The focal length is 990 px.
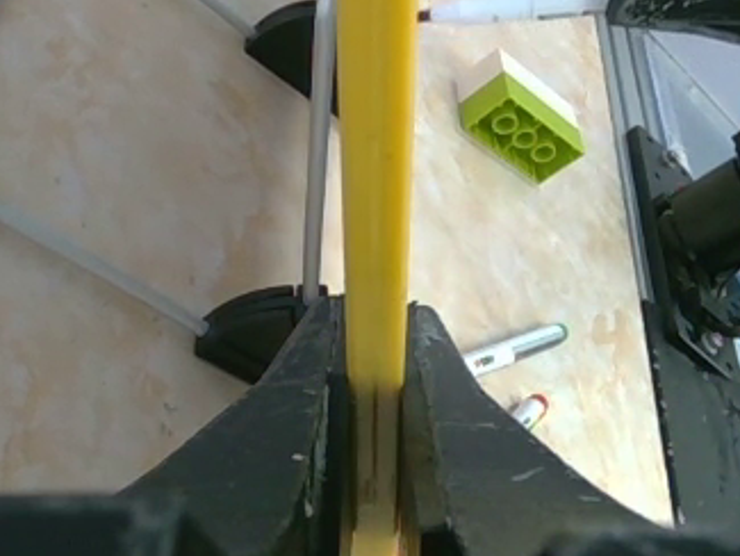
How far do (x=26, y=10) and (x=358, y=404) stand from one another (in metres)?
0.248

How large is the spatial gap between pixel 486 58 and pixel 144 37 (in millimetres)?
229

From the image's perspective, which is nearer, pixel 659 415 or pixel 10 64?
pixel 10 64

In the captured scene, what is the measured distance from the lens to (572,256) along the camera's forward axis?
52.5cm

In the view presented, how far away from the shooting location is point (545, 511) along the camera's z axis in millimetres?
80

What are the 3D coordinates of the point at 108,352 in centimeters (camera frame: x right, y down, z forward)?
(-7.2, 2.0, 27.2)

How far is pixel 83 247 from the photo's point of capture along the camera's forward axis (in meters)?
0.280

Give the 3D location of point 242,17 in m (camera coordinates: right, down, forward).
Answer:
(-0.053, -0.108, 0.399)

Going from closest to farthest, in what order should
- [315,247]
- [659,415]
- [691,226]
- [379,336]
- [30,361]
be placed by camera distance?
[379,336], [30,361], [315,247], [659,415], [691,226]

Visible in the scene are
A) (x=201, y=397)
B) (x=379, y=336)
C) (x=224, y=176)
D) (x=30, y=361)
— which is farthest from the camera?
(x=224, y=176)

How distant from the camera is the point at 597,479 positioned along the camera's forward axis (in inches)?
16.95

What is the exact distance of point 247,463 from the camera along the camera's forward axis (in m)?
0.089

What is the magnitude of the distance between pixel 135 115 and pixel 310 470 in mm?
257

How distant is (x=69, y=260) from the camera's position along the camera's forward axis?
0.276 meters

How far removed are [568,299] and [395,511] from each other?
392 millimetres

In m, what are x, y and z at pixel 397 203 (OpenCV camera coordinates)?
(0.002, -0.007, 0.089)

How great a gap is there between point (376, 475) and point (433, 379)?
0.014 metres

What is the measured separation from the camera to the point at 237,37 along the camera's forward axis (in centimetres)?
39.1

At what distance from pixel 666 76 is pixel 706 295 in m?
0.313

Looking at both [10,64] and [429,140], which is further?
[429,140]

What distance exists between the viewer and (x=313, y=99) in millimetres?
372

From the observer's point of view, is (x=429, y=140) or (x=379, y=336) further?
(x=429, y=140)

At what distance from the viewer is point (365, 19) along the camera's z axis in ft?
0.246
